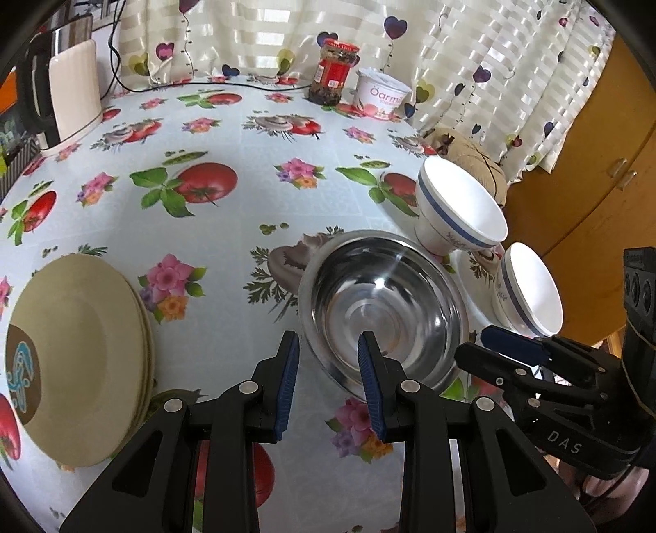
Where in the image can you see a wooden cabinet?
(594,172)

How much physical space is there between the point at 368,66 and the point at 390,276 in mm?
583

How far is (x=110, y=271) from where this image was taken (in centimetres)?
12.5

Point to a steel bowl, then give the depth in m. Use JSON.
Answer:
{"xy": [385, 304], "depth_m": 0.179}

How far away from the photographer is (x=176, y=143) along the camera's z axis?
0.25m

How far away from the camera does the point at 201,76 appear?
1.233 feet

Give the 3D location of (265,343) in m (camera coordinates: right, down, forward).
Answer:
(-0.042, 0.047, 0.165)

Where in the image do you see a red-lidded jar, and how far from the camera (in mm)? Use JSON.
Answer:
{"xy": [334, 69], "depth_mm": 335}

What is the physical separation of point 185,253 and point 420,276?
0.18m

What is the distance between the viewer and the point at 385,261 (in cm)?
17.6

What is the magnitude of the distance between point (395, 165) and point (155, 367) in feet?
1.22

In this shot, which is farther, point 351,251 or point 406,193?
point 406,193

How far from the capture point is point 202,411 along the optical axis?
6.6 cm

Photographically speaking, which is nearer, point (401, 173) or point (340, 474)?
point (340, 474)

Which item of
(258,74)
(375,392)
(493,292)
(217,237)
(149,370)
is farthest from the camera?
(258,74)

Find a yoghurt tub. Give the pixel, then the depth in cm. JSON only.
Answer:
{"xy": [381, 99], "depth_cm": 38.7}

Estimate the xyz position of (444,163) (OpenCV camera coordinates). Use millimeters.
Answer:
(129, -122, 234)

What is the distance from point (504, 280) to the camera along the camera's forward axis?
20.4 cm

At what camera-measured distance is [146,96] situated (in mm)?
310

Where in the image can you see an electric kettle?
[70, 99]

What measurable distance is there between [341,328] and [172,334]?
11.6 cm

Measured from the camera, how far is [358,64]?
45.2 centimetres
